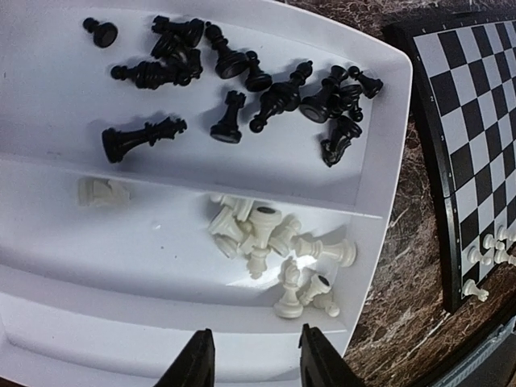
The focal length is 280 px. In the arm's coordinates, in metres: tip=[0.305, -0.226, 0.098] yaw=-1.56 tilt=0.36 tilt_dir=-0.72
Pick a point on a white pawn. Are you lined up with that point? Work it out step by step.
White pawn: at (287, 308)
Where the gripper would land: (225, 262)
Error right in the picture ≈ 0.037 m
Error up in the picture ≈ -0.031 m
Picture right, in the arm's axes = (cos(yaw), sin(yaw)) = (cos(-1.56), sin(-1.56)) = (0.011, -1.000)
Picture up, in the arm's axes = (-sin(yaw), cos(yaw)) = (1.000, 0.011)
Move = error right · picture right + error up · picture up = 0.037 · (0.011, -1.000) + (-0.031) · (1.000, 0.011) = (-0.031, -0.037) m
Goal = tip + move = (0.305, -0.226) + (-0.031, -0.037) = (0.274, -0.263) m
Distance to move = √((-0.031)² + (-0.037)²) = 0.048 m
Lined up (within 0.02 m)? 0.048 ≥ 0.02, so no
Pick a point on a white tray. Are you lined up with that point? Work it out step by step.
White tray: at (108, 289)
Where the gripper would land: (225, 262)
Error right in the picture ≈ -0.079 m
Error up in the picture ≈ -0.015 m
Picture right, in the arm's axes = (cos(yaw), sin(yaw)) = (cos(-1.56), sin(-1.56)) = (0.011, -1.000)
Picture up, in the arm's axes = (-sin(yaw), cos(yaw)) = (1.000, 0.011)
Move = error right · picture right + error up · picture up = -0.079 · (0.011, -1.000) + (-0.015) · (1.000, 0.011) = (-0.016, 0.079) m
Goal = tip + move = (0.305, -0.226) + (-0.016, 0.079) = (0.289, -0.147) m
Distance to move = √((-0.016)² + 0.079²) = 0.081 m
Lined up (within 0.02 m)? 0.081 ≥ 0.02, so no
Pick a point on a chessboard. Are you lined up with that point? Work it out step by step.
Chessboard: at (463, 56)
Where the gripper would land: (225, 262)
Error right in the picture ≈ 0.204 m
Error up in the picture ≈ 0.156 m
Picture right, in the arm's axes = (cos(yaw), sin(yaw)) = (cos(-1.56), sin(-1.56)) = (0.011, -1.000)
Picture up, in the arm's axes = (-sin(yaw), cos(yaw)) = (1.000, 0.011)
Move = error right · picture right + error up · picture up = 0.204 · (0.011, -1.000) + 0.156 · (1.000, 0.011) = (0.158, -0.202) m
Goal = tip + move = (0.305, -0.226) + (0.158, -0.202) = (0.463, -0.428) m
Distance to move = √(0.158² + (-0.202)²) = 0.256 m
Lined up (within 0.02 m)? 0.256 ≥ 0.02, so no
